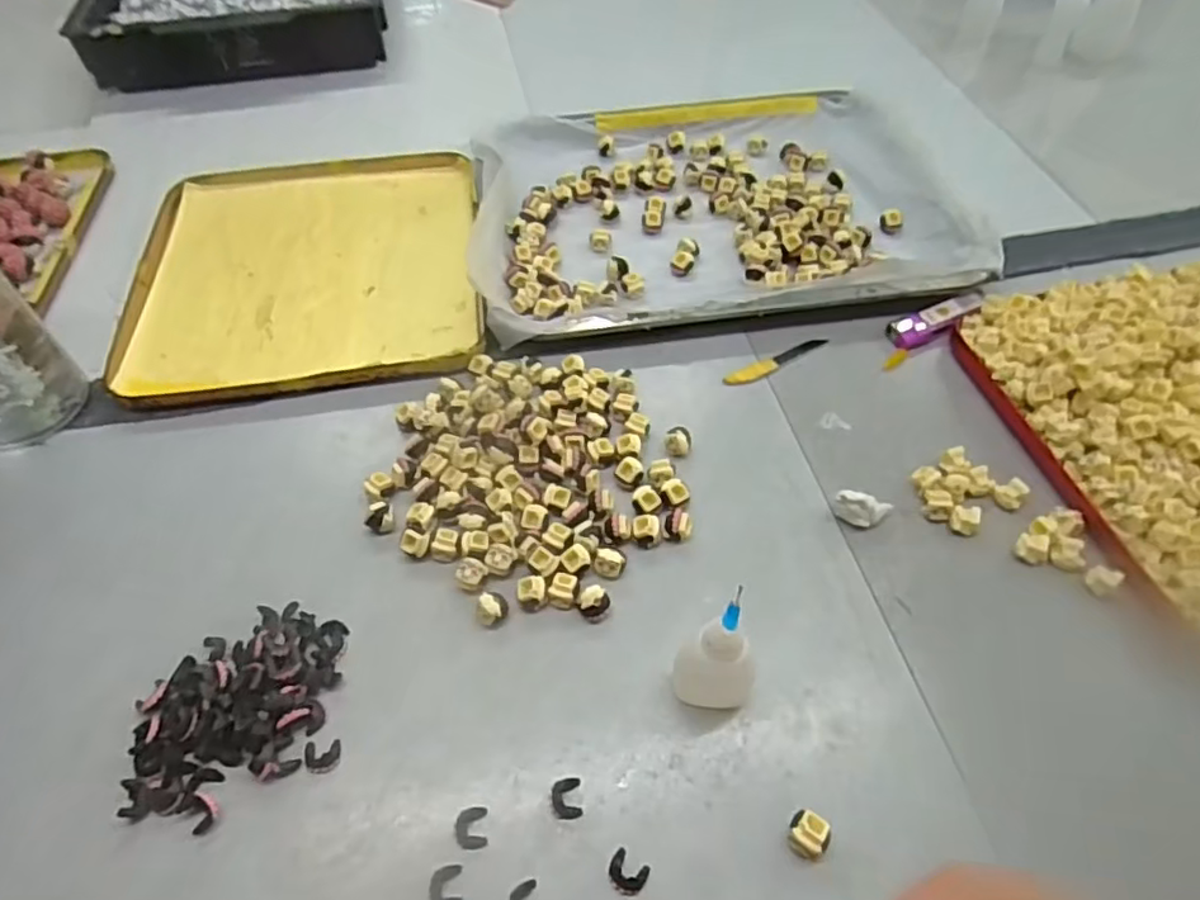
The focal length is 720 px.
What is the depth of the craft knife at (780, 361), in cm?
47.1
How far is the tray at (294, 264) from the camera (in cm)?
52.9
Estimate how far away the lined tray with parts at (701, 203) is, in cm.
55.0
